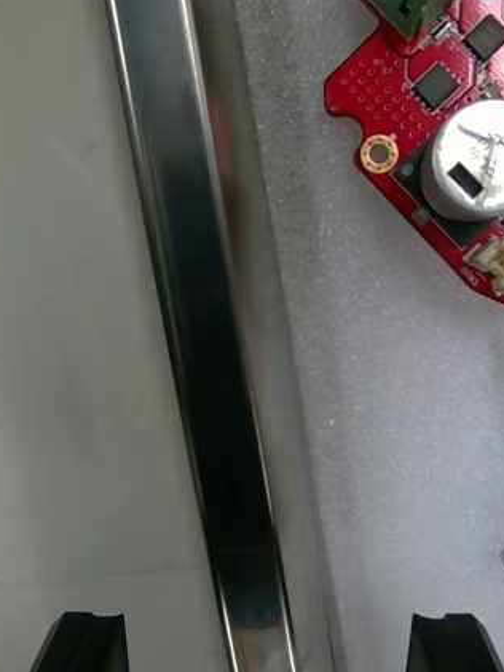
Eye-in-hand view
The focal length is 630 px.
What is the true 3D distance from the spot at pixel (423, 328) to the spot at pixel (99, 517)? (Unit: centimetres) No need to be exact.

8

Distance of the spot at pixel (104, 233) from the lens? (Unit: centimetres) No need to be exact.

12

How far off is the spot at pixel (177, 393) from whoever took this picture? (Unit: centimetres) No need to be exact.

10

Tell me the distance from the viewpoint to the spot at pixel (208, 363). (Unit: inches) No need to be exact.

4

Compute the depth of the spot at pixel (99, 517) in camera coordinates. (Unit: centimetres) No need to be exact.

14

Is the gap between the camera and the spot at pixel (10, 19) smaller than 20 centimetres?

Yes.

